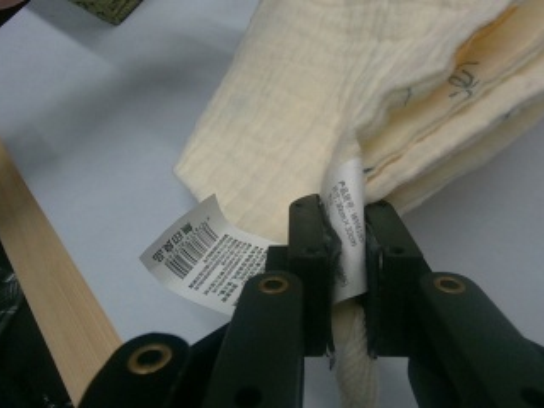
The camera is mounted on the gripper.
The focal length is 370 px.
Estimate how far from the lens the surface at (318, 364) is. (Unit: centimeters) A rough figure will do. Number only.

15

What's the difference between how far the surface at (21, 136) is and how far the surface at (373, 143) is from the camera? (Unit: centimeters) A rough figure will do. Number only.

23

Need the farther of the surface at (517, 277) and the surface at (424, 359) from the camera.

surface at (517, 277)

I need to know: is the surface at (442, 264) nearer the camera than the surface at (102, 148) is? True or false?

True.

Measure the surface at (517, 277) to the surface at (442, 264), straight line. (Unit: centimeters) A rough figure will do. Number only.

3

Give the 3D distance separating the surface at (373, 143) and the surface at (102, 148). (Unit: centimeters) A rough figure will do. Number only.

22

